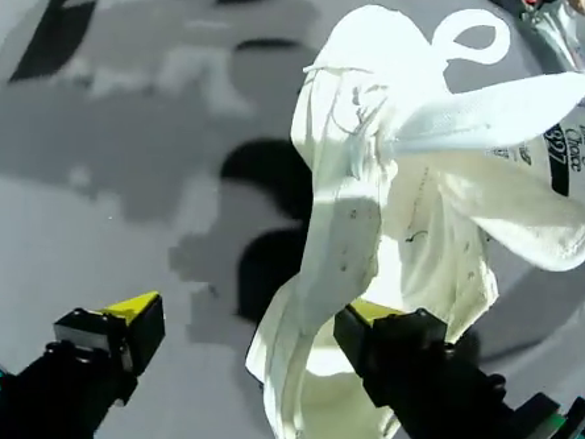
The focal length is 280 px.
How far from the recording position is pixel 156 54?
7.27 inches

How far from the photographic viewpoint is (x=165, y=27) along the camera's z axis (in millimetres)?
185

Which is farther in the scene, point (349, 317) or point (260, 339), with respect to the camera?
point (260, 339)

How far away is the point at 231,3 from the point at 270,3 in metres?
0.04

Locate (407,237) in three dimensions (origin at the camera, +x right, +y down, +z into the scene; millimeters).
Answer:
(71, 12, 162)

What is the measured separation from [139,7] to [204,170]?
0.19m

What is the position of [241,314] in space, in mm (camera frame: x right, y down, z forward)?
(-35, 68, 190)

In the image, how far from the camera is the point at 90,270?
181mm

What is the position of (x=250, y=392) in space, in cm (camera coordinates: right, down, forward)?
(-2.9, 13.8, 19.0)

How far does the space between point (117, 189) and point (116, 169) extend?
0.02m

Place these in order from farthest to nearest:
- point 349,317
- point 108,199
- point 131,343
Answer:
point 108,199, point 349,317, point 131,343

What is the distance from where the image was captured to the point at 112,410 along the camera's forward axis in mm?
180

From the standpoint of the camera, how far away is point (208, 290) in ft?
0.62

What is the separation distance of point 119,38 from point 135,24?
0.82 inches

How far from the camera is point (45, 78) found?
0.17 meters

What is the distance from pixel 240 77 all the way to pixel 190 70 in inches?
1.66

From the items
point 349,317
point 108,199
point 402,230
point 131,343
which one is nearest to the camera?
point 131,343

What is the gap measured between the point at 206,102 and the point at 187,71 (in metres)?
0.03

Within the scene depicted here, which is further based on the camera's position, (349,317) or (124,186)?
(124,186)

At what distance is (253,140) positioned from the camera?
0.19 m

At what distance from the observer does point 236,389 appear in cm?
18.9

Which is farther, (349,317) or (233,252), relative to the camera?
(233,252)

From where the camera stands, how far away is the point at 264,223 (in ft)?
0.63
